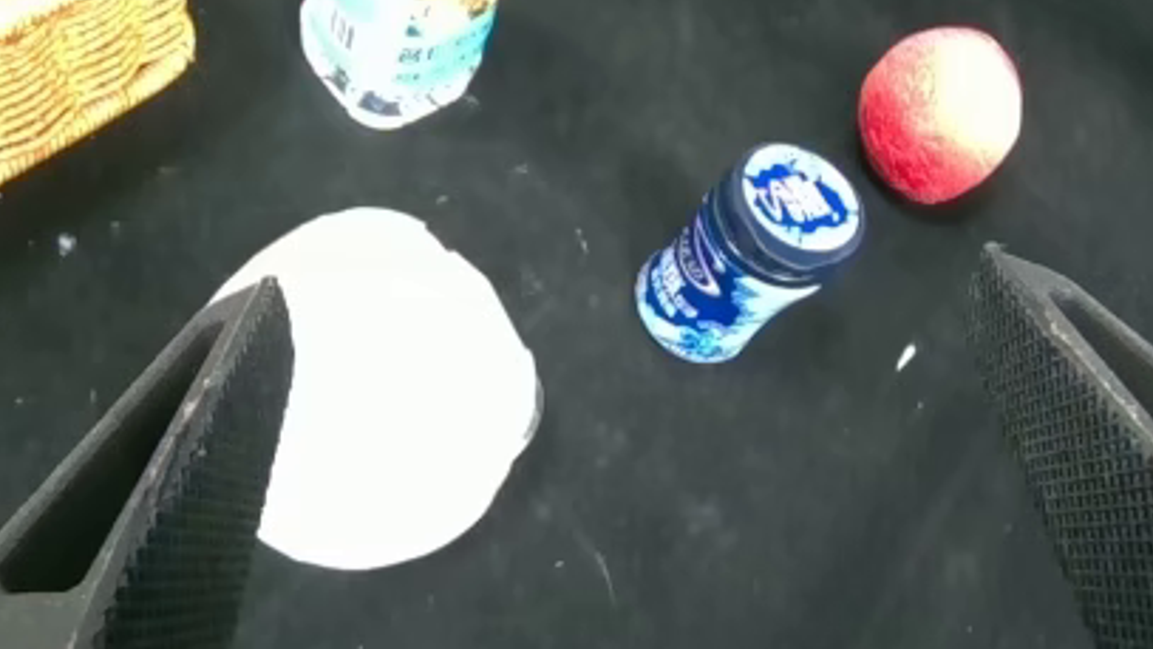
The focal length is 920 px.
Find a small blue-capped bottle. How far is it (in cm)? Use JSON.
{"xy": [771, 239], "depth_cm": 27.9}
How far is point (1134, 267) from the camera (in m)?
0.458
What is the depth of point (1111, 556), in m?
0.098
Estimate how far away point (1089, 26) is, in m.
0.540
